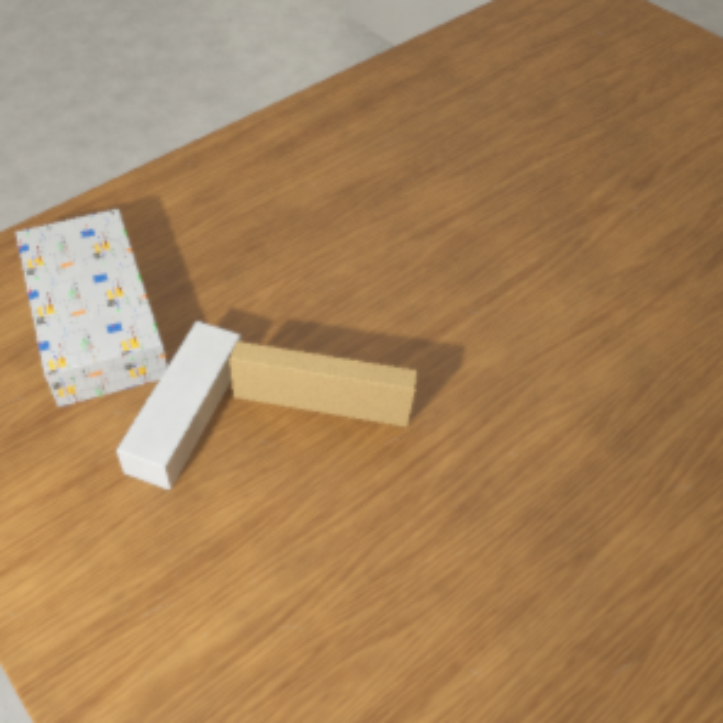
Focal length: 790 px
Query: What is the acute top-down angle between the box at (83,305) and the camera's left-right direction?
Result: Roughly 68°.
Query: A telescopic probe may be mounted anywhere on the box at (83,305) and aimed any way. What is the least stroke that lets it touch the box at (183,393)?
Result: Roughly 1.0cm.
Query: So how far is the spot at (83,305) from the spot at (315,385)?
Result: Roughly 20.3cm.
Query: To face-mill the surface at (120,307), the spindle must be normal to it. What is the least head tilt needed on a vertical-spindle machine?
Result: Roughly 0°.
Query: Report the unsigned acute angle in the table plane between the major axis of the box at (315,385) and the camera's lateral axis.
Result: Roughly 9°.
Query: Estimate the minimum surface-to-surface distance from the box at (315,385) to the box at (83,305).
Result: Roughly 5.8cm.
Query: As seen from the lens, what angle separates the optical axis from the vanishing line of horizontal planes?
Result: Roughly 52°.
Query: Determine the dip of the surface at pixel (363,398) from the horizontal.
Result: Roughly 90°.
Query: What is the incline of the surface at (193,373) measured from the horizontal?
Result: Roughly 0°.
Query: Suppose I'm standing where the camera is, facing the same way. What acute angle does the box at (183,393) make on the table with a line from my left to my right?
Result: Roughly 71°.
